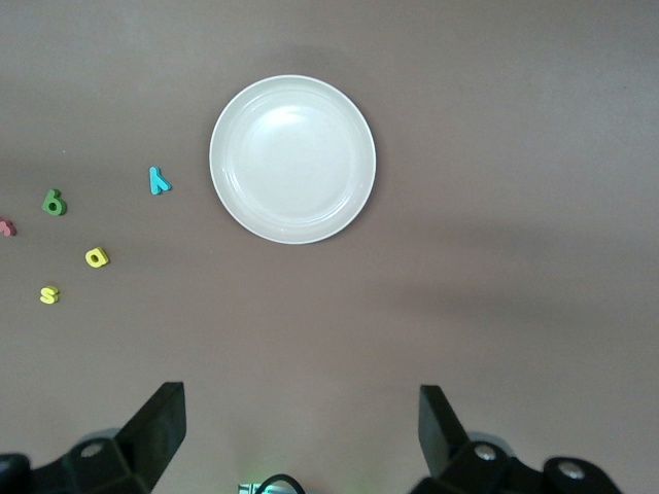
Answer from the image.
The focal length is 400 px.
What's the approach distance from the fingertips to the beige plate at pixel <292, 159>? 347 millimetres.
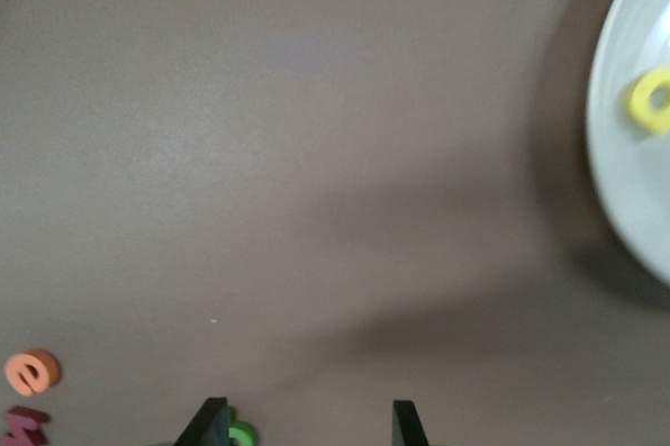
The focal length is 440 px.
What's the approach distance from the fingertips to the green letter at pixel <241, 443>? 87 millimetres.
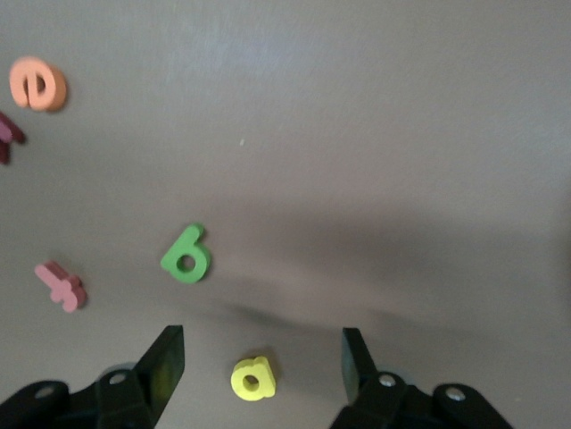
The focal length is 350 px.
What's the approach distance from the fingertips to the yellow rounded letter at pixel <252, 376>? 47 millimetres.
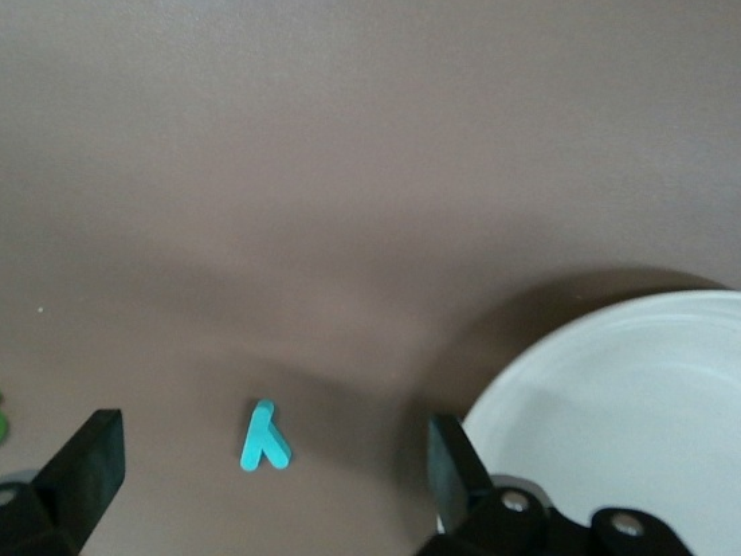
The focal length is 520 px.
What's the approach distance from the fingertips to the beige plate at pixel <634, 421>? 59 millimetres.
